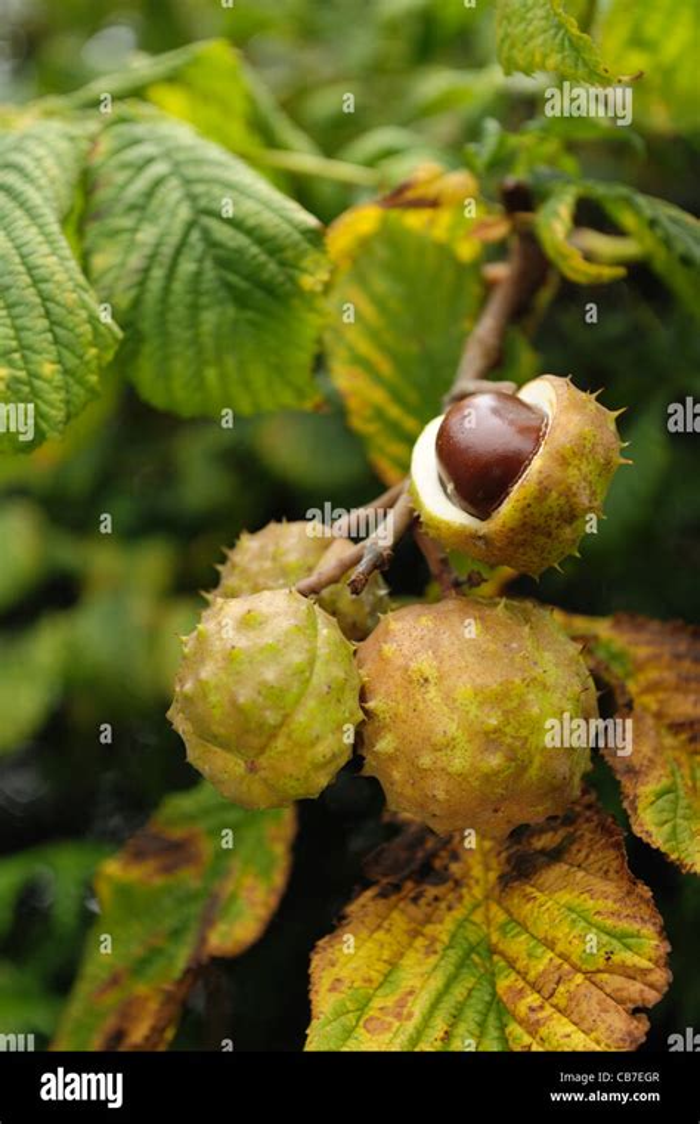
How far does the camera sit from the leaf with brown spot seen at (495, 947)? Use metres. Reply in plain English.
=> 0.420 m from the camera.
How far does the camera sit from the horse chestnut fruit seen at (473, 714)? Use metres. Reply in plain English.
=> 0.381 m from the camera.
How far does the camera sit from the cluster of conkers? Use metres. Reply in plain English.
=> 0.387 m from the camera.
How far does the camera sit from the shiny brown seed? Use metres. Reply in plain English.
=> 0.392 m from the camera.
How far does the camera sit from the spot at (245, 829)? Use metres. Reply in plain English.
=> 0.500 m from the camera.
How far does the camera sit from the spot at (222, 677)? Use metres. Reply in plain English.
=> 0.381 m from the camera.
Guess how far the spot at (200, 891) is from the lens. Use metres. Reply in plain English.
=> Around 0.490 m.
